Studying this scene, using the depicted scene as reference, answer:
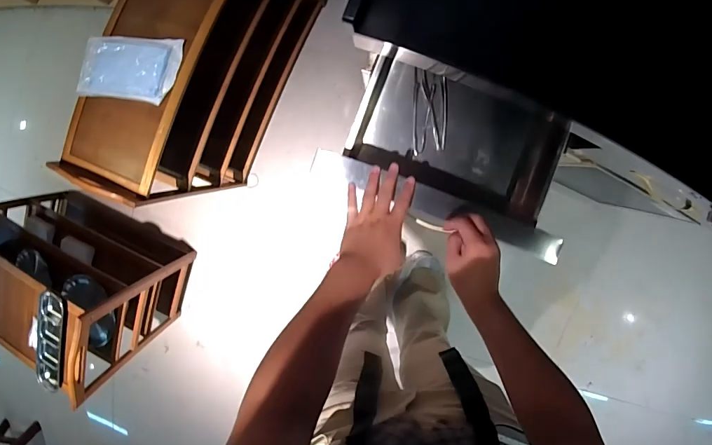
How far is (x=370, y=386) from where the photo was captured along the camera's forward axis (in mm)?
549

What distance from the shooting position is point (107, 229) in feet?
4.403

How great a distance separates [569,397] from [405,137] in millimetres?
484

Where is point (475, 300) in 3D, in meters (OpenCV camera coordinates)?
(0.151, 0.097, 0.520)

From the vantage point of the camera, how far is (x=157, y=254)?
50.58 inches

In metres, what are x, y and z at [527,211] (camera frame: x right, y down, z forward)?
(0.296, -0.024, 0.708)

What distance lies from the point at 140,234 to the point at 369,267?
1139 mm

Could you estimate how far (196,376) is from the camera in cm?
148.7

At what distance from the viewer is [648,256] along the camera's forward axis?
4.425 feet

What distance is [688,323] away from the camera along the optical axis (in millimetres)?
1414

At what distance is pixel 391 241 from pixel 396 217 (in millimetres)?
39

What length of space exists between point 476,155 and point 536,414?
1.481 feet

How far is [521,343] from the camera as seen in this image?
467mm

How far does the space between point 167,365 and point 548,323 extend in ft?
4.680

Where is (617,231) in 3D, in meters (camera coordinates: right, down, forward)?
(0.924, 0.006, 1.329)

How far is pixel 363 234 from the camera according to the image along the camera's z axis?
552 millimetres

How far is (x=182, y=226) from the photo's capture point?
1437mm
